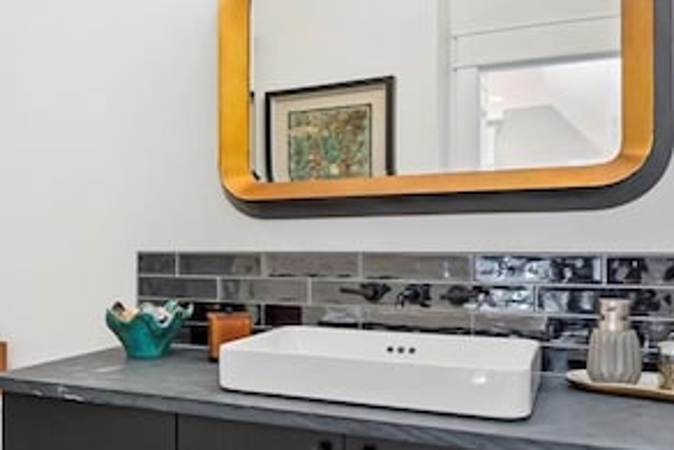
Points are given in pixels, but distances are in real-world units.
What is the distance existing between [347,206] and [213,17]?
654mm

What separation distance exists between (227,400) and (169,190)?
0.87 metres

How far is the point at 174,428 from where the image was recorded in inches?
54.0

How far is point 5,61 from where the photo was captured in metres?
2.27

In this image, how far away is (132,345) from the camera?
1.80m

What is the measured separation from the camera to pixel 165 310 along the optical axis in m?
1.86

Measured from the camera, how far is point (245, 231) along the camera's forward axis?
1975 mm

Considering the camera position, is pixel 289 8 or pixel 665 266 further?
pixel 289 8

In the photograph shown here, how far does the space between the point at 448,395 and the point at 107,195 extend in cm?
128

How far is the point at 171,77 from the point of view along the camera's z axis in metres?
2.06

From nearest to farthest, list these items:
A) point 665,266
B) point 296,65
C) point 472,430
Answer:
1. point 472,430
2. point 665,266
3. point 296,65

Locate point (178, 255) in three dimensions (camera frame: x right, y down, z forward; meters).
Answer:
(-0.45, 0.09, 2.02)

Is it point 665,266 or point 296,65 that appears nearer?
point 665,266

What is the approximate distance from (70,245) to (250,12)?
0.87 m

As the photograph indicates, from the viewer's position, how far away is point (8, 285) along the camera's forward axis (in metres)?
2.22

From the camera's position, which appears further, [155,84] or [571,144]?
[155,84]

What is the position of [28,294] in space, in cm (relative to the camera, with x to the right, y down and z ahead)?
(-97, 22, 219)

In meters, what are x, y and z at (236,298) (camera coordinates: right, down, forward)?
(-0.28, 0.20, 1.96)

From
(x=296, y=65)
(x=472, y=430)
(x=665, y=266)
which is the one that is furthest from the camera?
(x=296, y=65)

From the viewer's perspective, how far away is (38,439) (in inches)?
58.4

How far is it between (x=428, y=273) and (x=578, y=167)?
0.40 metres

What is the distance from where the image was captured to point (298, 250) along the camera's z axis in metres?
1.92

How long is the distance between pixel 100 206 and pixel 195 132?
1.24 ft
